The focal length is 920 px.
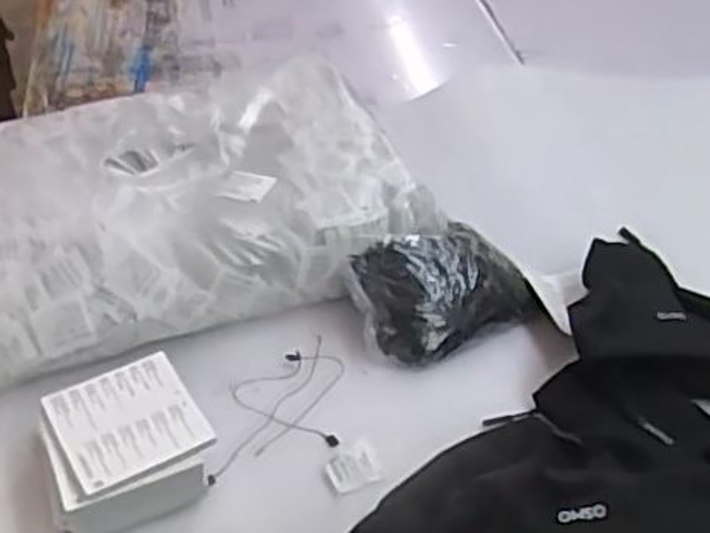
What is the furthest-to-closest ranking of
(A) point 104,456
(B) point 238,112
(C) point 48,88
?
(C) point 48,88
(B) point 238,112
(A) point 104,456

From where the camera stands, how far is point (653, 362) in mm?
692

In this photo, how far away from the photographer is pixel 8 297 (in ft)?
2.402

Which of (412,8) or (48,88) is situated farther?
(412,8)

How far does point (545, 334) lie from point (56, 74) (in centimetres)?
71.8

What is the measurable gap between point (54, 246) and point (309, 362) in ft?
0.718

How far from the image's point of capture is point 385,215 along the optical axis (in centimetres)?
78.9

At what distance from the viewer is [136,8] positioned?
1327mm

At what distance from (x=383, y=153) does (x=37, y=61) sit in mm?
571

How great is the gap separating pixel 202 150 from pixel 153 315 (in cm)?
18.9

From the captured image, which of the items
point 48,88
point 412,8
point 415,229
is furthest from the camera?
point 412,8

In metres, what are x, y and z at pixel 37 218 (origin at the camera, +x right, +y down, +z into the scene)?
(-0.254, -0.038, 0.776)

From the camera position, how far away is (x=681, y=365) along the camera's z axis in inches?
27.31

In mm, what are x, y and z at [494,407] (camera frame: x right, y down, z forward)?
(111, 111, 716)

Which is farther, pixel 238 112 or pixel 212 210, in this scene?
pixel 238 112

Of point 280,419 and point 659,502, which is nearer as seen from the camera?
point 659,502

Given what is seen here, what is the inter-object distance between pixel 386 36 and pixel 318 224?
24.78 inches

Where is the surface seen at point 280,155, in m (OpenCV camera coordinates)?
(-0.068, -0.102, 0.860)

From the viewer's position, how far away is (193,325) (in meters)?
0.767

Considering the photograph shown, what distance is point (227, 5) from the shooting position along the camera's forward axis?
4.352 feet

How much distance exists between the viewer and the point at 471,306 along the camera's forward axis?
76.0 cm

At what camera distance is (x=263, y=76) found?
0.989 meters

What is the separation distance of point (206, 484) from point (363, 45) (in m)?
0.810
